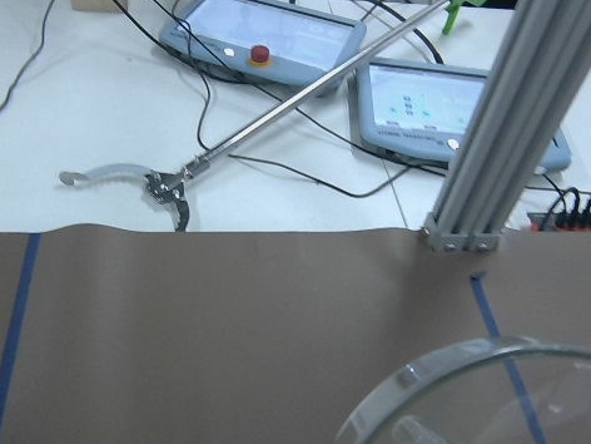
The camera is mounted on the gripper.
What distance is the surface at (370, 13) from the camera at, in centimeters? Number only.
107
What's the depth of the surface at (51, 157) in this frame, in centimeters? Number only.
73
i need the depth for the surface at (49, 30)
Give it in centimeters. Number only.
93
the depth at the surface at (466, 23), in centimeters? Number only.
111
checking depth order, the surface at (460, 57) or the surface at (267, 274) nearer the camera?
surface at (267, 274)
Please verify whether the lens is less than 30 centimetres from the surface at (590, 296).
Nope.
I need the actual distance from the surface at (49, 30) to the surface at (370, 13), not the on-screen one. Give it in centimeters. Number only.
55
